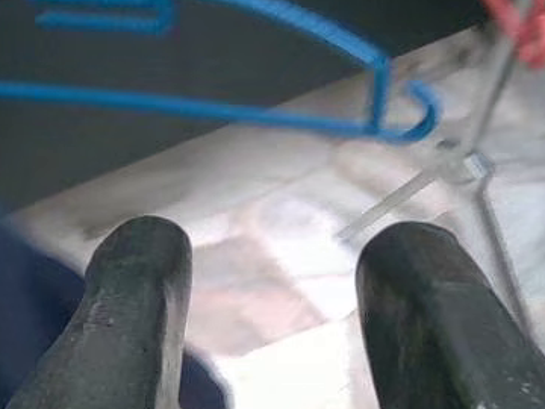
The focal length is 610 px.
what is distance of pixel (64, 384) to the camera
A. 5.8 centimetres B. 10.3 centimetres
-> A.
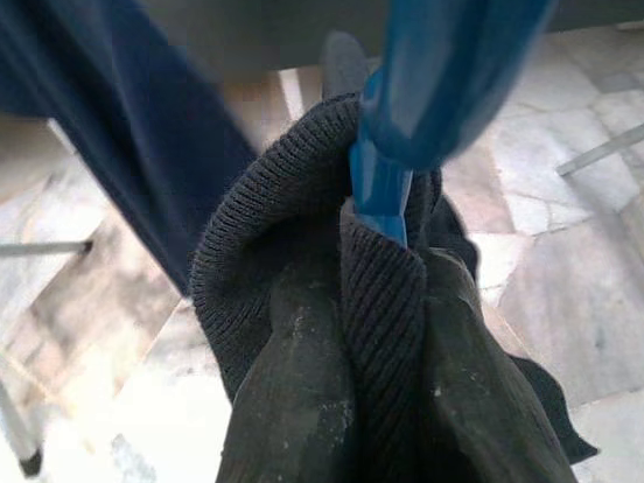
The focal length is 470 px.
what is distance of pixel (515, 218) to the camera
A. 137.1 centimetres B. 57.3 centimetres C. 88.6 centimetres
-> C.
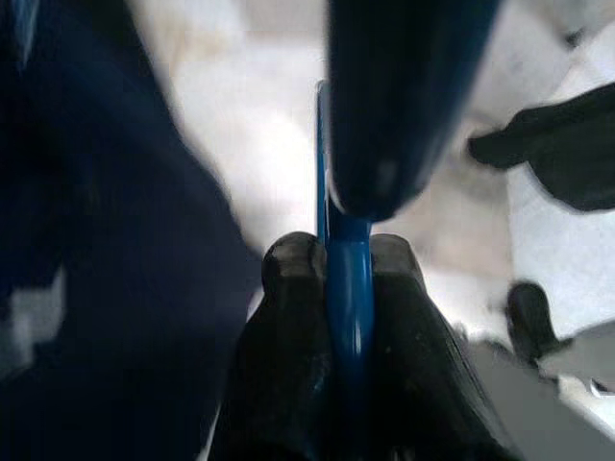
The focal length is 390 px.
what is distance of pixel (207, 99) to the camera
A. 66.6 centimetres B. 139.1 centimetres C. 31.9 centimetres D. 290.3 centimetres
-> A.
